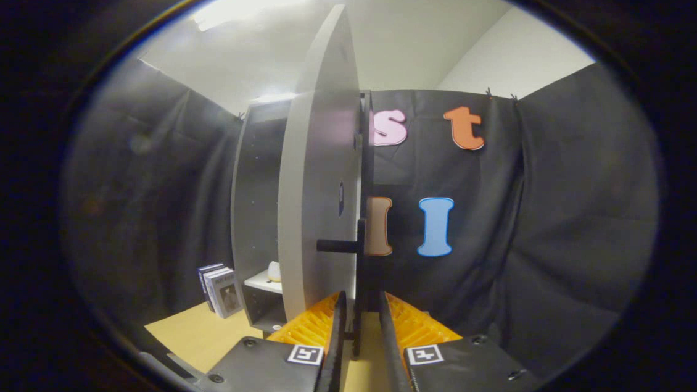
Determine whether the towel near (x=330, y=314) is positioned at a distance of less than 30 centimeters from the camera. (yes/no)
I can't find the towel in this picture.

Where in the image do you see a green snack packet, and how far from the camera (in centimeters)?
I'd need a view that shows the green snack packet, and this one doesn't.

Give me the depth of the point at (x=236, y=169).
Approx. 53.3 centimeters.

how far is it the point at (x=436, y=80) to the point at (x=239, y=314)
Approx. 302.8 centimeters.

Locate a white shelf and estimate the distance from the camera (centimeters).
(x=264, y=282), 53.5 centimeters

